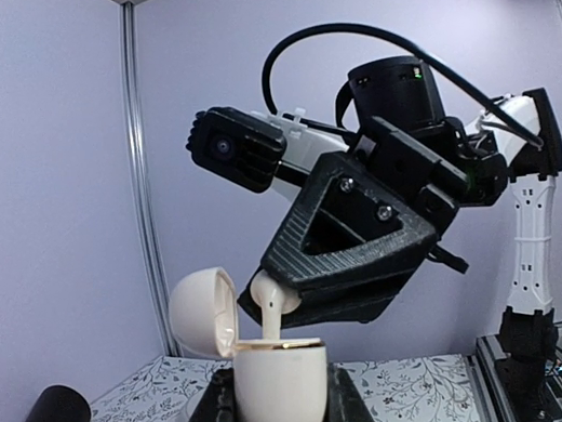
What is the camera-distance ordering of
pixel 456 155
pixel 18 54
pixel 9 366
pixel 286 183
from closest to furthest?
pixel 286 183, pixel 456 155, pixel 9 366, pixel 18 54

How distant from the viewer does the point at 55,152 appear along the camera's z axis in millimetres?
631

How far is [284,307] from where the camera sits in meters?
0.116

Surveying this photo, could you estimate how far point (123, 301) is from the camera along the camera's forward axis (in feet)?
2.538

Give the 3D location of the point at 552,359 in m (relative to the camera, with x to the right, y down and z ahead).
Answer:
(0.398, 0.222, 0.410)

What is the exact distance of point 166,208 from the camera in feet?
2.839

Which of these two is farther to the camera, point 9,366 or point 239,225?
point 239,225

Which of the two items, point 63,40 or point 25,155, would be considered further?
point 63,40

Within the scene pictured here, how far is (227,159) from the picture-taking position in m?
0.203

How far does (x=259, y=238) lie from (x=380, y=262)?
0.670 meters

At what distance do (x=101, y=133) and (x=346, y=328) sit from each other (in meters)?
0.696

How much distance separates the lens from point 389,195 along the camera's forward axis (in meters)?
0.158

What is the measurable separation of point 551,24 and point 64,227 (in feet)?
3.517

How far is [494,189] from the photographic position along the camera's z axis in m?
0.253

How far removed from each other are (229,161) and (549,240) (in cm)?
45.9

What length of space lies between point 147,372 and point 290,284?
2.619ft

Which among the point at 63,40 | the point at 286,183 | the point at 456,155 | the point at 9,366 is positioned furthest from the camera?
the point at 63,40

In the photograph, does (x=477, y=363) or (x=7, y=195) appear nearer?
(x=7, y=195)

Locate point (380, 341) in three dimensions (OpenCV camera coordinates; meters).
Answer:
(0.212, 0.278, 0.734)

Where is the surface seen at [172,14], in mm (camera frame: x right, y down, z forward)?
(-274, -492, 810)

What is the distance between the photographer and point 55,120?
2.072 feet

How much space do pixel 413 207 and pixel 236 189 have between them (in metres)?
0.660

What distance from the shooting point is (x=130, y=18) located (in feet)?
2.751
